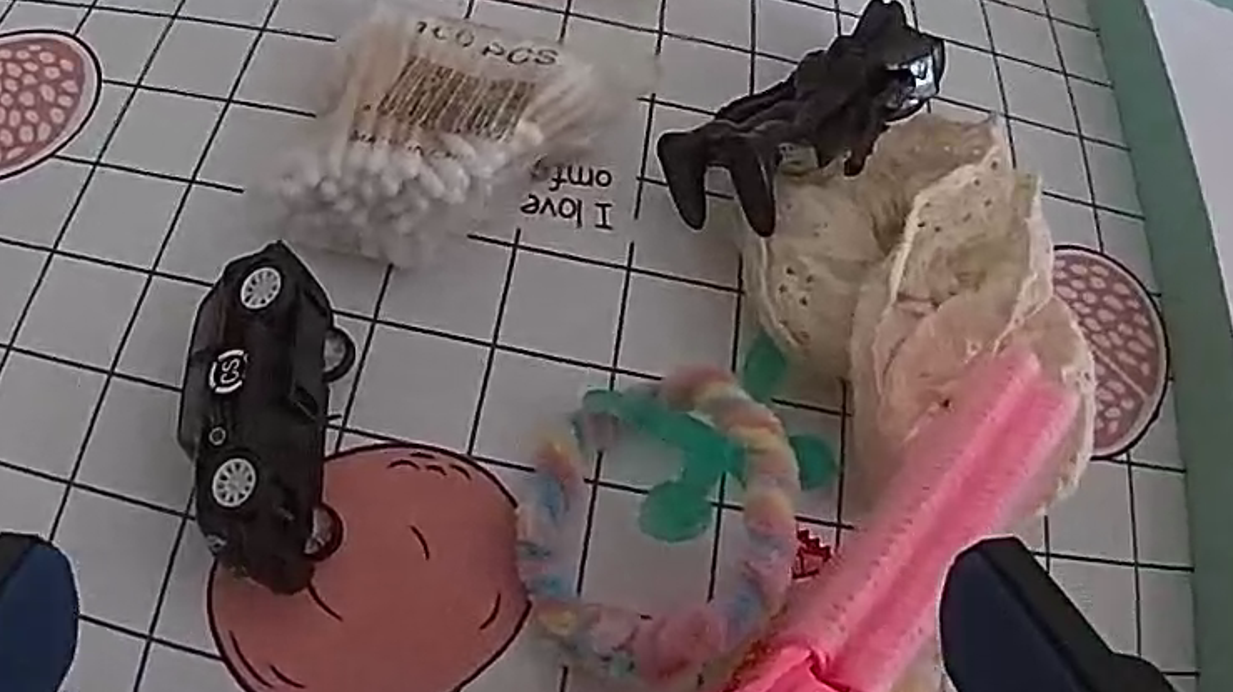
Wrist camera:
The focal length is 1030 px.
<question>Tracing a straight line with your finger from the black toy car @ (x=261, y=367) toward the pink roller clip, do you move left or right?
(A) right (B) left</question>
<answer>A</answer>
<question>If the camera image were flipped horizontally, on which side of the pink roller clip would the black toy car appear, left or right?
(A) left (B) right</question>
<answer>B</answer>
